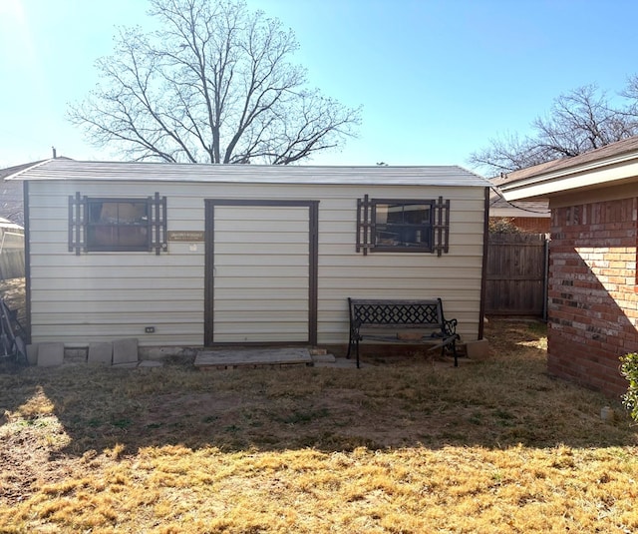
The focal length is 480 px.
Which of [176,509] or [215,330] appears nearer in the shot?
[176,509]

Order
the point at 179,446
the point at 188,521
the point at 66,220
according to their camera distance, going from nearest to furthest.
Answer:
1. the point at 188,521
2. the point at 179,446
3. the point at 66,220

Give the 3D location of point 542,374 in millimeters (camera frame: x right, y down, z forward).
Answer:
(2634, 1267, 5594)

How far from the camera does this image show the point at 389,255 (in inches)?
263

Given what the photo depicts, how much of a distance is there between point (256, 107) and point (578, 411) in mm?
19718

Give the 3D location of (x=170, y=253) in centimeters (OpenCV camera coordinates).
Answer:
(-200, -19, 643)

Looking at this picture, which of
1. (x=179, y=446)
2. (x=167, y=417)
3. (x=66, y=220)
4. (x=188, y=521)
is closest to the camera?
(x=188, y=521)

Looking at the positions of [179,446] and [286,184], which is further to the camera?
[286,184]

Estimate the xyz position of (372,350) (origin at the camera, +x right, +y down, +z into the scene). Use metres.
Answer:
(0.75, 1.18, 6.68)

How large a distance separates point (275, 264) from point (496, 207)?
1037 cm

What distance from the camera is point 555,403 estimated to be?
176 inches

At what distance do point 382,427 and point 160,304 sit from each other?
148 inches

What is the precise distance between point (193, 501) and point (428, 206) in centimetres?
501

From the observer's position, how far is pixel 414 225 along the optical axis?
6707mm

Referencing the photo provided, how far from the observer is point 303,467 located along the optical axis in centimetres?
318

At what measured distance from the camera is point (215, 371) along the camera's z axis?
577 centimetres

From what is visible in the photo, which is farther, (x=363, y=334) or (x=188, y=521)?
(x=363, y=334)

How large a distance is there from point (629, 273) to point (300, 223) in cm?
387

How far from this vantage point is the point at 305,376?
5.51 m

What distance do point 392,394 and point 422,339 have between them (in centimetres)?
159

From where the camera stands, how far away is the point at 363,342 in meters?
6.66

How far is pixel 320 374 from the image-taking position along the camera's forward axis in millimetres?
5598

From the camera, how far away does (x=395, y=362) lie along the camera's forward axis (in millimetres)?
6379
